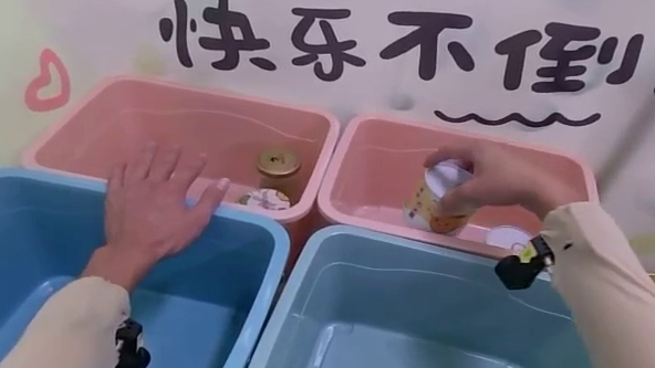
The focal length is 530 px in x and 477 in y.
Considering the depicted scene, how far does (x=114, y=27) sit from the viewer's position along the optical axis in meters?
0.667

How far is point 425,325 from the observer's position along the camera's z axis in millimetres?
624

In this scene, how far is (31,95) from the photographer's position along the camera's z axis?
59.9 cm

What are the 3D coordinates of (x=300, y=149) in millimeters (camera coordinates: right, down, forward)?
(-37, -53, 747)

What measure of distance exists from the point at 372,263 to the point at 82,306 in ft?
0.941

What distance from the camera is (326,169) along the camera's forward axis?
62.8 centimetres

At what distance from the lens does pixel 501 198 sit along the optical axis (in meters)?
0.464

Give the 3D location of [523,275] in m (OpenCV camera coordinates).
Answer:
(0.166, 0.086, 0.433)

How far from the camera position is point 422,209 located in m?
0.561

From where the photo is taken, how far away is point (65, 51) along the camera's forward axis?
64.0 cm

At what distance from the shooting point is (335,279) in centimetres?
59.9

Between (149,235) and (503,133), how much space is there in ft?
1.509

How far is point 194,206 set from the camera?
21.00 inches

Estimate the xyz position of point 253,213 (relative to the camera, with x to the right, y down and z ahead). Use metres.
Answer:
(-0.076, 0.034, 0.557)
